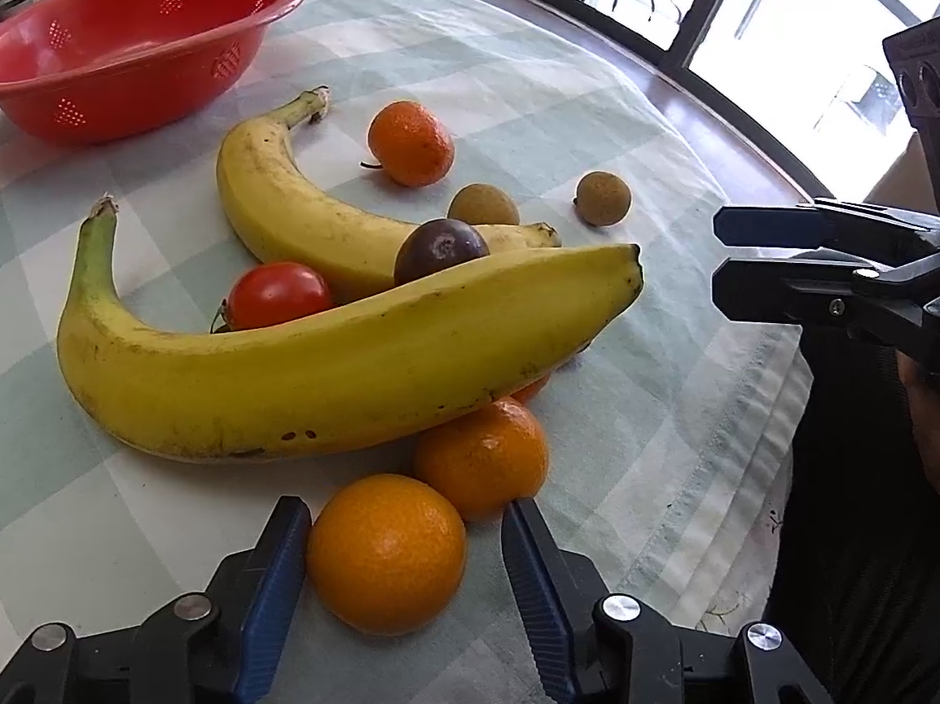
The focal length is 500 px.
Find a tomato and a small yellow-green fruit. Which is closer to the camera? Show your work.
Tomato: at (278, 293), depth: about 13.8 cm
Small yellow-green fruit: at (603, 198), depth: about 20.8 cm
Compare the depths: 13.8 < 20.8
Answer: tomato
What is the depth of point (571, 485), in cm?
15.2
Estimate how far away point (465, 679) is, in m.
0.116
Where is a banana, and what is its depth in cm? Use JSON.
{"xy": [395, 363], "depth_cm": 10.4}
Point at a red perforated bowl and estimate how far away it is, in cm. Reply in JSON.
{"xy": [69, 87], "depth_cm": 13.6}
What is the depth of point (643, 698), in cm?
5.3
